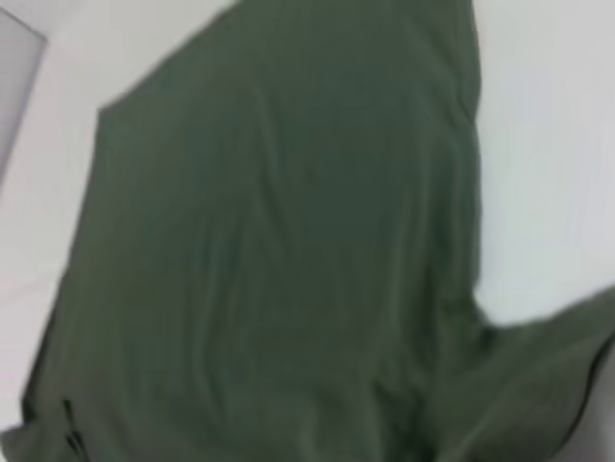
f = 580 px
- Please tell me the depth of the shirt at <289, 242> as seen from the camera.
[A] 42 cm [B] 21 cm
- A
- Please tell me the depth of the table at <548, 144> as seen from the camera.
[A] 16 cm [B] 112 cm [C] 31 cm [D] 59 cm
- C
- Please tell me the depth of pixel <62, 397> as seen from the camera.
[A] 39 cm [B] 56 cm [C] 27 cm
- B
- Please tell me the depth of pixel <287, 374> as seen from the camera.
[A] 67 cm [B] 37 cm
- B
